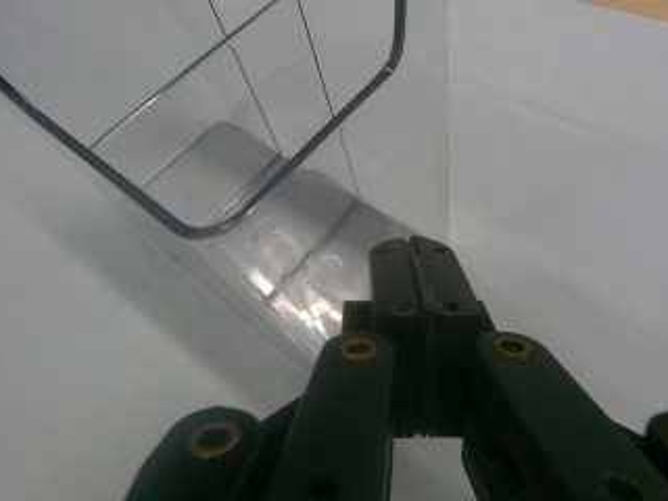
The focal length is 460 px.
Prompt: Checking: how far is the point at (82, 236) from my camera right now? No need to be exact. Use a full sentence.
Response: The point at (82, 236) has a depth from the camera of 19 centimeters.

